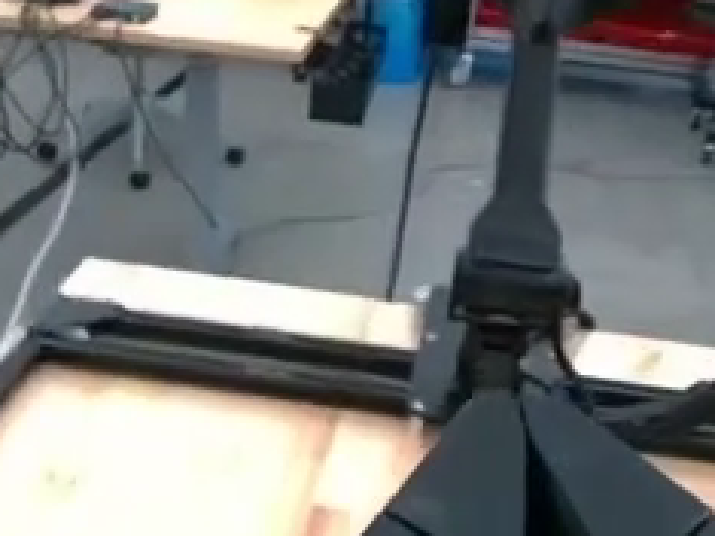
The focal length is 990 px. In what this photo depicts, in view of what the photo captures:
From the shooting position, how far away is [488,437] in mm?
91

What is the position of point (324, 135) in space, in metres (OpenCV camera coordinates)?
(-0.125, -0.527, 3.964)

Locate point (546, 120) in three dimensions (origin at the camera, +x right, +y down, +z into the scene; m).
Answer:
(0.143, -0.111, 0.735)

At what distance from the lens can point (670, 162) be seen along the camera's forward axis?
399.2cm

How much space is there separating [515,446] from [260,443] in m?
0.68

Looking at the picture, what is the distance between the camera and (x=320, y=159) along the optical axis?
372.2 centimetres

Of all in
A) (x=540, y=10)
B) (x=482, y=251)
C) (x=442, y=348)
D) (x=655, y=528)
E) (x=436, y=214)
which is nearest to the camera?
(x=655, y=528)

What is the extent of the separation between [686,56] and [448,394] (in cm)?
440.8

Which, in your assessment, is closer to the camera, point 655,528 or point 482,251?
point 655,528

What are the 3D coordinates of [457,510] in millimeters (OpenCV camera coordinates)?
(8, 19, 76)

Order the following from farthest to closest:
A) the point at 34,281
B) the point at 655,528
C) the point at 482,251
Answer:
the point at 34,281
the point at 482,251
the point at 655,528

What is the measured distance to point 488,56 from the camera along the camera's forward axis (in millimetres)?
4880

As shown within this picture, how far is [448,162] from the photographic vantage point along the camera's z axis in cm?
386.1

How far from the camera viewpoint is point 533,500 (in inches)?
3.32

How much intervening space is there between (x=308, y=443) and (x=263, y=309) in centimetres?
19.6

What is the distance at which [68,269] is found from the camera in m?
2.83

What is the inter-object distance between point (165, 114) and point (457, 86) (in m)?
1.76

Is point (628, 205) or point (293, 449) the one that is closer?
point (293, 449)

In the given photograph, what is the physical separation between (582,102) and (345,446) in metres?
4.14

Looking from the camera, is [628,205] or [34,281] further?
[628,205]

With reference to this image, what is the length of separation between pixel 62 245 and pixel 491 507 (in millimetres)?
3010

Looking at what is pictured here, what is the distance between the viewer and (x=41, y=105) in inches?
140.45

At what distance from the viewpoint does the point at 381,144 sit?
3928mm
